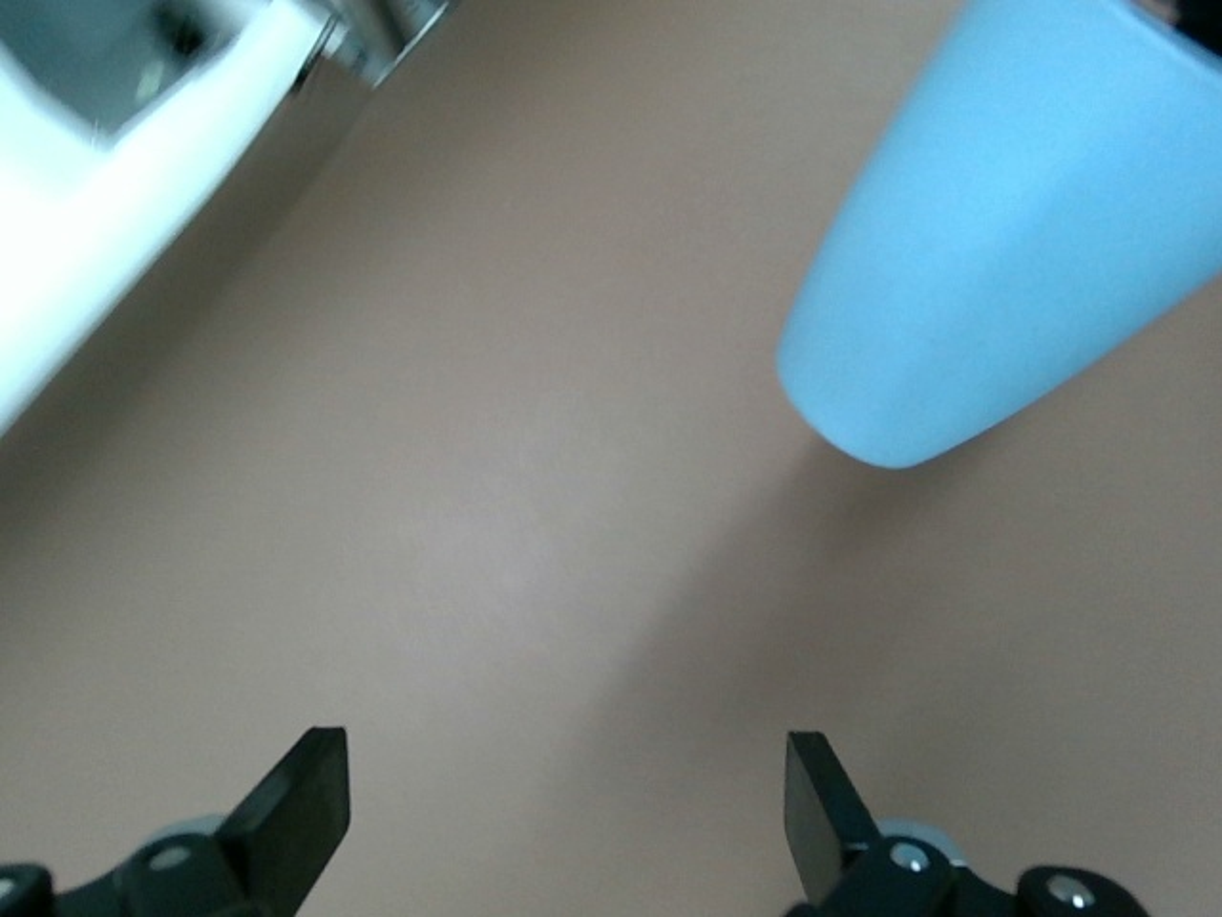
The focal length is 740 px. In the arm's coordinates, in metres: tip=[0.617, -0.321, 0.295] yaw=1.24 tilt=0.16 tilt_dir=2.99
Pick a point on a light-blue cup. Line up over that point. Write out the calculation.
Light-blue cup: at (1033, 211)
Going straight down, the gripper lands at: (615, 603)
Error right in the image: about 0.108 m
Error up in the image: about 0.119 m
Image right, in the arm's axes = (cos(yaw), sin(yaw)) = (cos(1.24), sin(1.24)) = (0.325, 0.946)
Image up, in the arm's axes = (-sin(yaw), cos(yaw)) = (-0.946, 0.325)
Move = error right * image right + error up * image up = 0.108 * (0.325, 0.946) + 0.119 * (-0.946, 0.325) = (-0.077, 0.141) m
Target = tip + move = (0.617, -0.321) + (-0.077, 0.141) = (0.540, -0.180) m
Distance to move = sqrt((-0.077)^2 + 0.141^2) = 0.161 m
Lined up before the move (within 0.02 m)? 0.161 >= 0.02, so no
